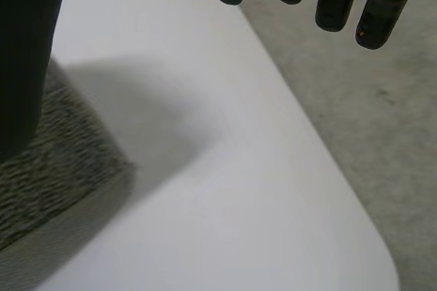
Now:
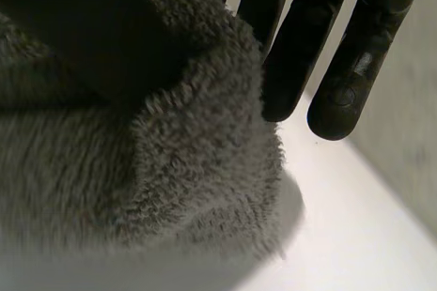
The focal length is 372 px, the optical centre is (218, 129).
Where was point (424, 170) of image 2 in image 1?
[282, 27]
